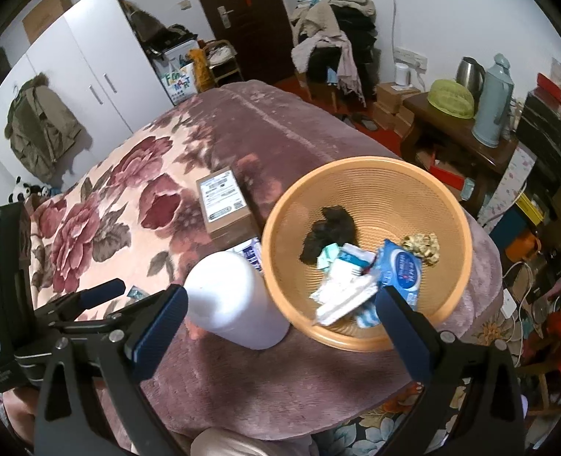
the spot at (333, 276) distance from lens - 0.287 m
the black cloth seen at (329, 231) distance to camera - 0.342 m
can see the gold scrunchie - 1
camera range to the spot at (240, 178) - 0.549 m
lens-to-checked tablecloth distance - Checked tablecloth not visible
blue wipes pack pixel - (402, 271)
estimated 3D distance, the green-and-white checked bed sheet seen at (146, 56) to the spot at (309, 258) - Green-and-white checked bed sheet not visible
